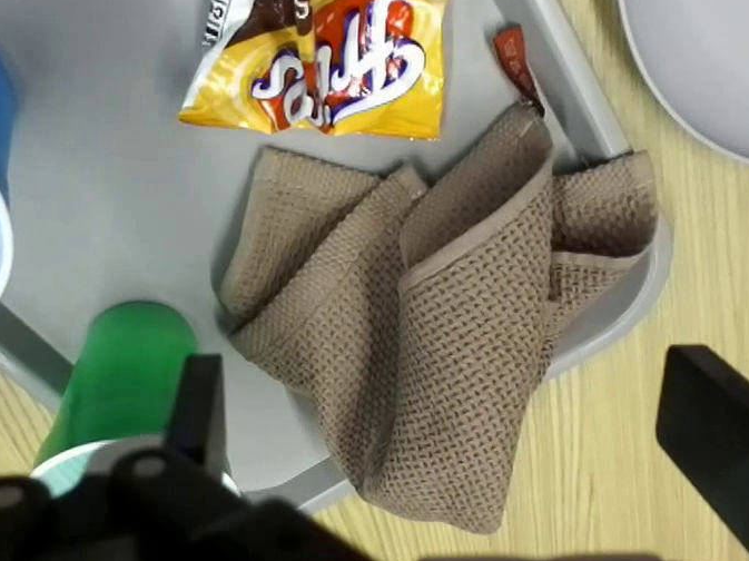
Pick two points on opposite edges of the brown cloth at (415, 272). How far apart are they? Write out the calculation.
Physical size ≈ 17.8 cm
Endpoints: (326, 440), (499, 117)
Size in pixels = √((499 − 326)² + (440 − 117)²) = 366 px
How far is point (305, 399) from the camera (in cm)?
44.9
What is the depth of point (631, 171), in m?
0.373
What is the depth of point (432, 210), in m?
0.369
